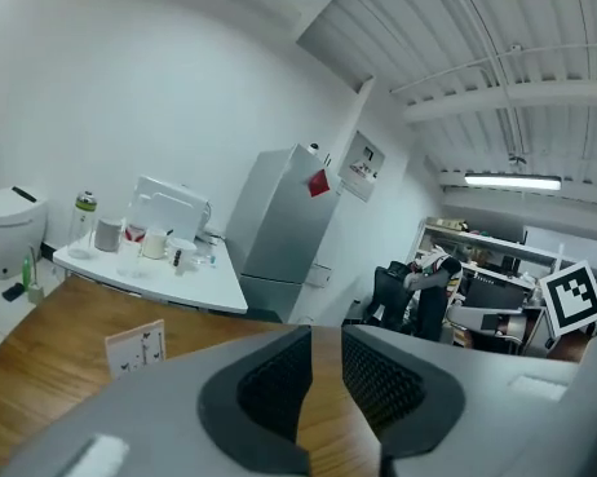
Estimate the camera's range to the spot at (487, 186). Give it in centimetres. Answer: 247 centimetres
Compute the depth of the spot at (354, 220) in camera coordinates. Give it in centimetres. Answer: 200 centimetres
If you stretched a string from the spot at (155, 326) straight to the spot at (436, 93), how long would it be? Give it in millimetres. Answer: 2822 millimetres
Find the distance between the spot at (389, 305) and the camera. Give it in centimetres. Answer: 183 centimetres
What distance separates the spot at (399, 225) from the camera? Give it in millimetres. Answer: 2475 millimetres
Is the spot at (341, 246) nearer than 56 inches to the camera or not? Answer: No
